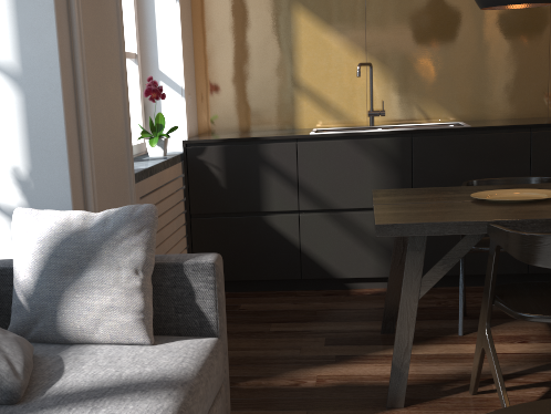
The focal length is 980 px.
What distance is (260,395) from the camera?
3755 millimetres

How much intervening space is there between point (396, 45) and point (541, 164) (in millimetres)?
1227

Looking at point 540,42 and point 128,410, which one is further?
point 540,42

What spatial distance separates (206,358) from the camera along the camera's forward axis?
113 inches

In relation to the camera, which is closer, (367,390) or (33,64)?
(33,64)

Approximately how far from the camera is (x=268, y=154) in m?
5.56

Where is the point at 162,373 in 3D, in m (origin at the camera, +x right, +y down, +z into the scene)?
(-0.31, 0.45, 2.63)

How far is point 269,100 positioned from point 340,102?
0.44 metres

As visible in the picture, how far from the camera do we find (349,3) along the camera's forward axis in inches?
241

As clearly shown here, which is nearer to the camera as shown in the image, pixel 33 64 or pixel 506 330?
pixel 33 64

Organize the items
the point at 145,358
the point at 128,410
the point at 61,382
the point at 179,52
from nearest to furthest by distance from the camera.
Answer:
the point at 128,410
the point at 61,382
the point at 145,358
the point at 179,52

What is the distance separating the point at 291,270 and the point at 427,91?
1.44 meters

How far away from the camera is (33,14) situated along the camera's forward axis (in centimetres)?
342

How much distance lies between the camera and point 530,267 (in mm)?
5523

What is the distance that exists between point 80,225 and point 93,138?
846mm

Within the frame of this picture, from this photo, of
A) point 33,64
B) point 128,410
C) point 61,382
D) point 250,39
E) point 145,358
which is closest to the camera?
point 128,410

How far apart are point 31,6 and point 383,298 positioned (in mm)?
2708

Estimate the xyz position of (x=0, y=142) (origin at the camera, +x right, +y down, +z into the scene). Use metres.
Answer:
(-0.98, -0.23, 3.48)

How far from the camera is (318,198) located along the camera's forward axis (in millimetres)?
5573

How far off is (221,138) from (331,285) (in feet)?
3.42

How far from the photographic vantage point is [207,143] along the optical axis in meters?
5.60

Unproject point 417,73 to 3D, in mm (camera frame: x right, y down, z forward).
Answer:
(855, -796, 6136)

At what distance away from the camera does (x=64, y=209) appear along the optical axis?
3497 millimetres
